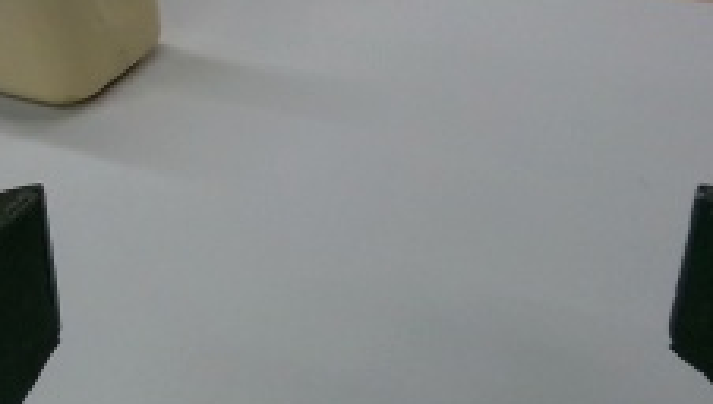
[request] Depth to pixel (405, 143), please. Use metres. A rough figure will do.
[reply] approx. 0.28 m
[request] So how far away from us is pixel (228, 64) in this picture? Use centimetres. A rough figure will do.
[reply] approx. 33 cm
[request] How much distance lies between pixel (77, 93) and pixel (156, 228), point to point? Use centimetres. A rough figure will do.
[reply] approx. 9 cm
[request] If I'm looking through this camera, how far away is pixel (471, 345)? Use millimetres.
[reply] approx. 203 mm
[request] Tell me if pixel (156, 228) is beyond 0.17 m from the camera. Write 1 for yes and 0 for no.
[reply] 1
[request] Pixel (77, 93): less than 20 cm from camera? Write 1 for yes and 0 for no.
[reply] 0
